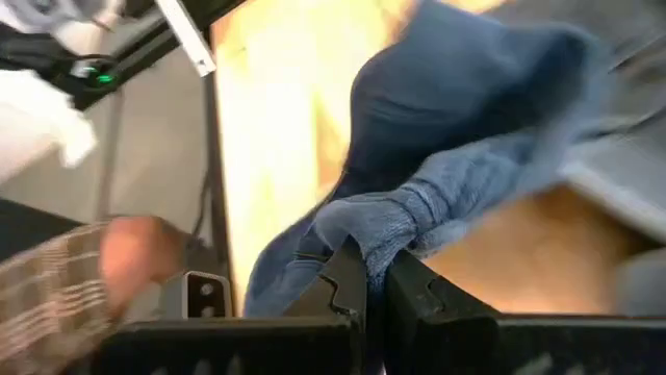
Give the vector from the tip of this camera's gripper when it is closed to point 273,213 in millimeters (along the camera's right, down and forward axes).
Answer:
(-71, 5, 204)

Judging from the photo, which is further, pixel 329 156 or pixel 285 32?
pixel 285 32

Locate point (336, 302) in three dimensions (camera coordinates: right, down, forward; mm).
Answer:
(0, 21, 62)

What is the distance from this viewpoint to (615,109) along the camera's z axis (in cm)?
20.6

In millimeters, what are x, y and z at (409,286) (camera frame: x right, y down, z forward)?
(15, 20, 69)

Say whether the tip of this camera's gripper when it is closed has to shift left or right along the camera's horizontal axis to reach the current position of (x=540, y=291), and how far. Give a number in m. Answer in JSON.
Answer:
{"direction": "right", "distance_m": 0.113}

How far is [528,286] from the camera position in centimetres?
20.7

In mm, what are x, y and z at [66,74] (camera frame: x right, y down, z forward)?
(-440, -182, 537)

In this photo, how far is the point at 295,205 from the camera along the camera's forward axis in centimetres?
30.7

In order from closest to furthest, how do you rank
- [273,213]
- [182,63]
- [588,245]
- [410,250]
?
[410,250]
[588,245]
[273,213]
[182,63]

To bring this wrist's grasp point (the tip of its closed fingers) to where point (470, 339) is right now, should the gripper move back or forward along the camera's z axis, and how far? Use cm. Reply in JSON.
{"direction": "back", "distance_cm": 6.7}

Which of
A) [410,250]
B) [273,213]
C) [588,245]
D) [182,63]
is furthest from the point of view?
[182,63]

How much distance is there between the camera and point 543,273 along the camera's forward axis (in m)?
0.207

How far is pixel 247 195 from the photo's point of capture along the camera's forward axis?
33.7 cm

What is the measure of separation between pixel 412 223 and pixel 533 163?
5.9 cm

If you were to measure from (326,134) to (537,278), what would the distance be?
21.1 centimetres

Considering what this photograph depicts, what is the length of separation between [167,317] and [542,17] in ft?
1.172

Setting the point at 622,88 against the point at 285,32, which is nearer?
the point at 622,88

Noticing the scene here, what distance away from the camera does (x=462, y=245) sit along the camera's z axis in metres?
0.234

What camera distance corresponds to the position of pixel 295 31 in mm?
420

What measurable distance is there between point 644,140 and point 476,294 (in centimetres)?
13.3

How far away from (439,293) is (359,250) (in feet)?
0.086

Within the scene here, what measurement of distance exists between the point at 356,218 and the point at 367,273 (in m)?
0.021

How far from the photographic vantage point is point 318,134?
0.332m

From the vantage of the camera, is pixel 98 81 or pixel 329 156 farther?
pixel 98 81

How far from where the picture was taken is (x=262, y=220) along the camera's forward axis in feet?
1.034

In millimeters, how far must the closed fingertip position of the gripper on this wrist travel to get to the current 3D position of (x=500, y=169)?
52
